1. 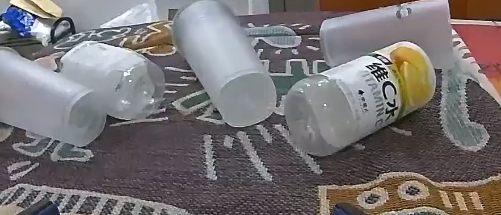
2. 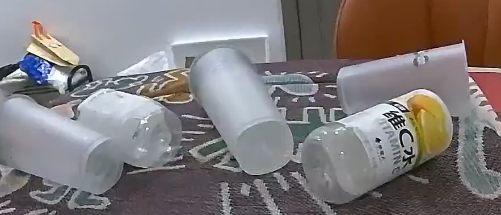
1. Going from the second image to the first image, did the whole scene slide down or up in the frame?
up
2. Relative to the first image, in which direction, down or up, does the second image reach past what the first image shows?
up
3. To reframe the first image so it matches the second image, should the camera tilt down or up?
up
